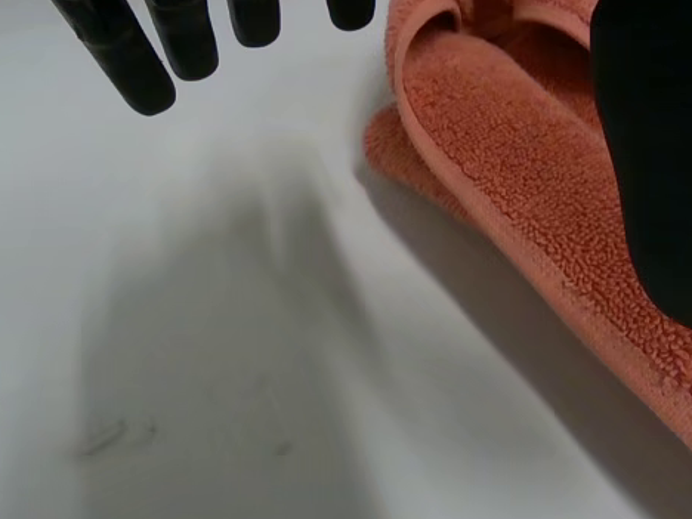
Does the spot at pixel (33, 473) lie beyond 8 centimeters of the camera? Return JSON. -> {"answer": true}
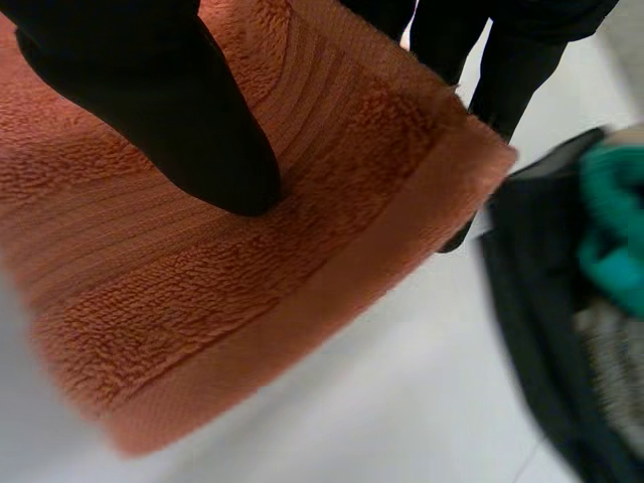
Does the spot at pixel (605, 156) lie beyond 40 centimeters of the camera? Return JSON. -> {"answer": false}
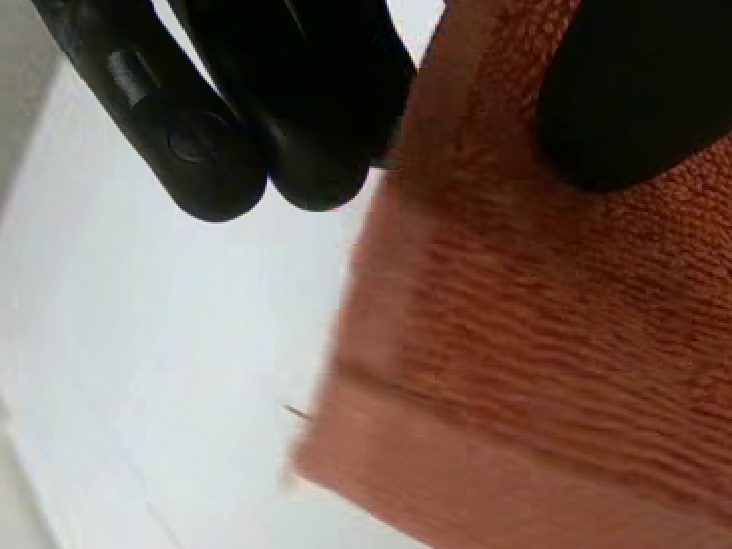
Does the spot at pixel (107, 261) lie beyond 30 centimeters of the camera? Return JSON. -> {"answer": true}
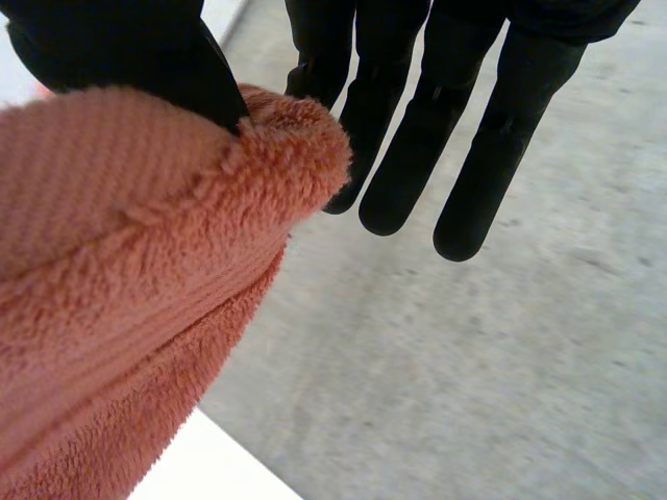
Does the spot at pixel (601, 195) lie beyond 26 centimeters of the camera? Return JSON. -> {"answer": true}
